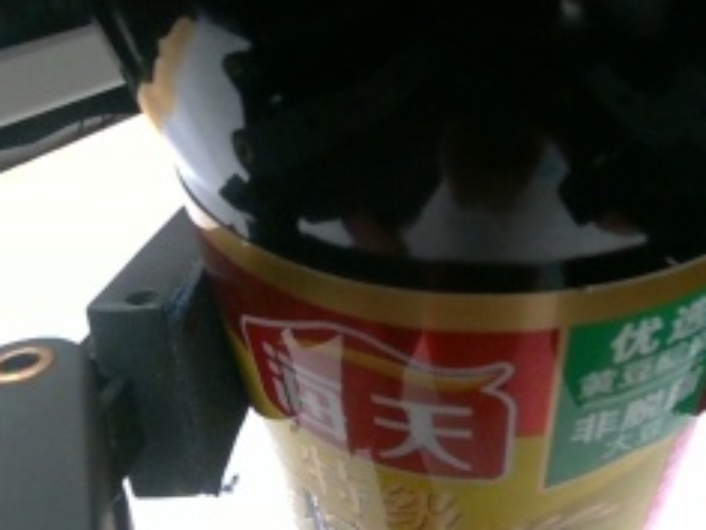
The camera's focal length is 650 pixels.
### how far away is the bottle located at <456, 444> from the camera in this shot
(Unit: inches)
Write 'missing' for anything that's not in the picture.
Roughly 2.8 in.

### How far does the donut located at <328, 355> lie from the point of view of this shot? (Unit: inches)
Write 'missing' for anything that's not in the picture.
missing

